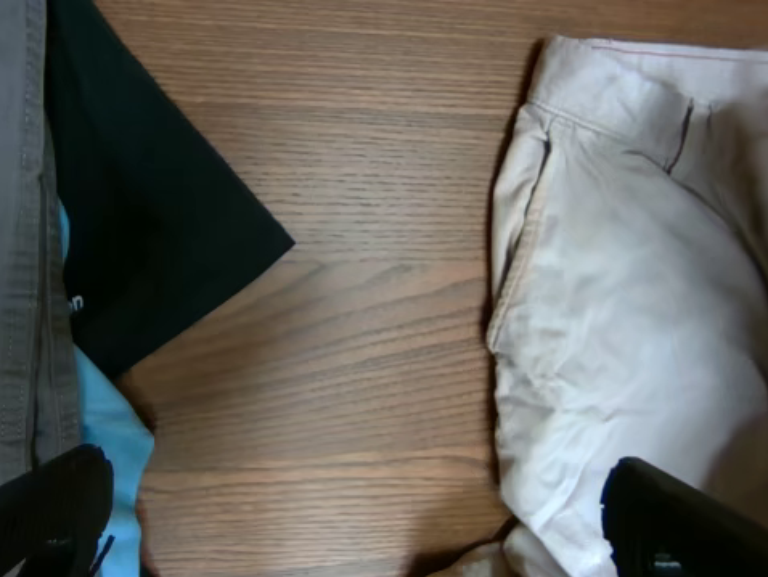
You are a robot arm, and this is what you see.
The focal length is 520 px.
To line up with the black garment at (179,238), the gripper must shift left.
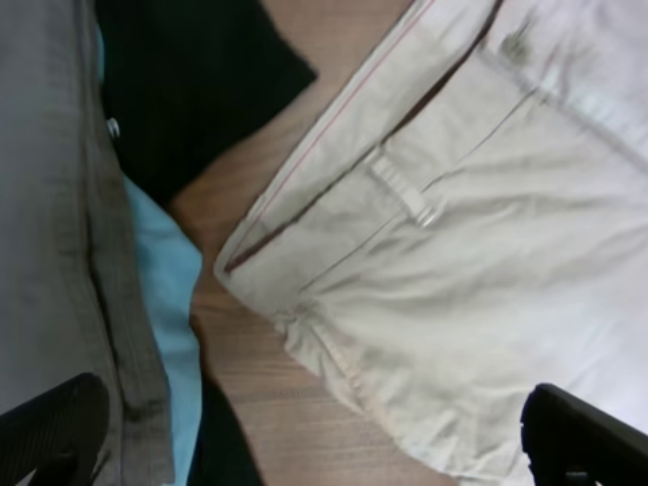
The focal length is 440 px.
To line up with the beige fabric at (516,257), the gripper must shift right.
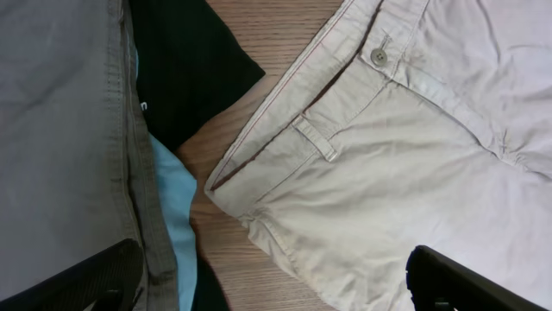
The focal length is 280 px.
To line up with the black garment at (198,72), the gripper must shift left.
